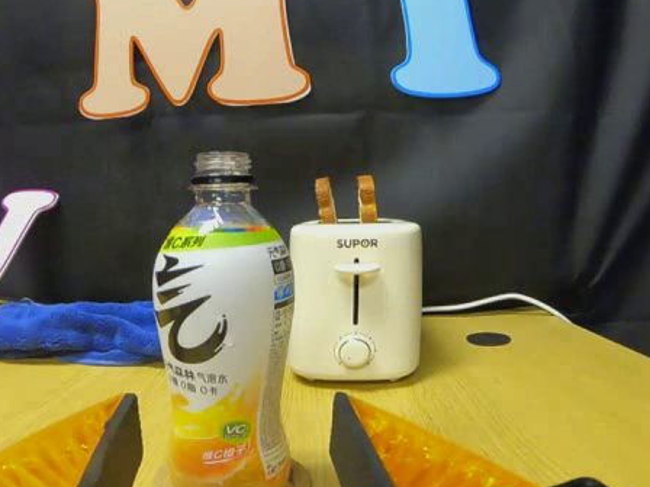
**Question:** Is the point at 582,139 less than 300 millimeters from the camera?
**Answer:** No

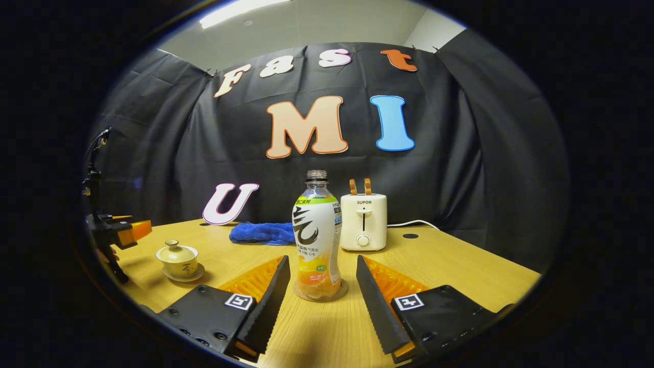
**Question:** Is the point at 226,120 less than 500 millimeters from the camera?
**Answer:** No

